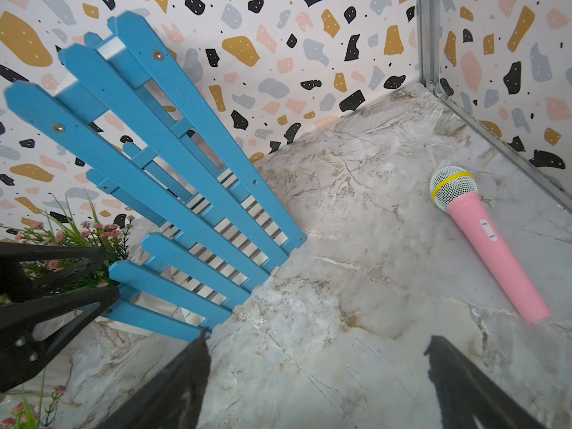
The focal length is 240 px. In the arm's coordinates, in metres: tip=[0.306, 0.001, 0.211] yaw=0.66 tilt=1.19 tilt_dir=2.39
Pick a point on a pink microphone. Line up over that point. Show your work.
Pink microphone: at (491, 245)
Spot straight below the gripper: (394, 397)
Offset right in the picture ≈ 0.127 m
Offset up in the picture ≈ 0.116 m
Picture right, in the arm's axes = (cos(yaw), sin(yaw)) = (cos(0.66), sin(0.66)) = (0.790, 0.613)
Picture up, in the arm's axes = (-sin(yaw), cos(yaw)) = (-0.613, 0.790)
Move = offset right × picture right + offset up × picture up = 0.127 × (0.790, 0.613) + 0.116 × (-0.613, 0.790) = (0.029, 0.169) m
Goal = tip + move = (0.306, 0.001) + (0.029, 0.169) = (0.335, 0.170) m
Length of the move = √(0.029² + 0.169²) = 0.171 m
Lined up before the move (within 0.02 m)? 0.171 ≥ 0.02, so no
